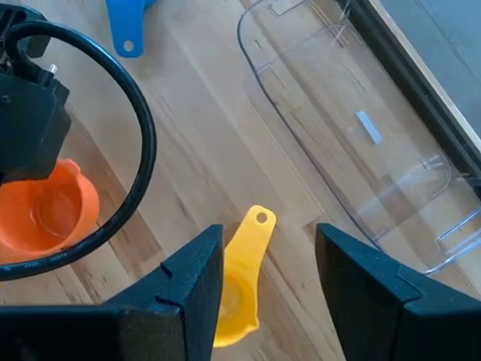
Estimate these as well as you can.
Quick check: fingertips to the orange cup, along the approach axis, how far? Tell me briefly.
Roughly 0.206 metres ahead of the tips.
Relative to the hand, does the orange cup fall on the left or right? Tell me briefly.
Left, that's it.
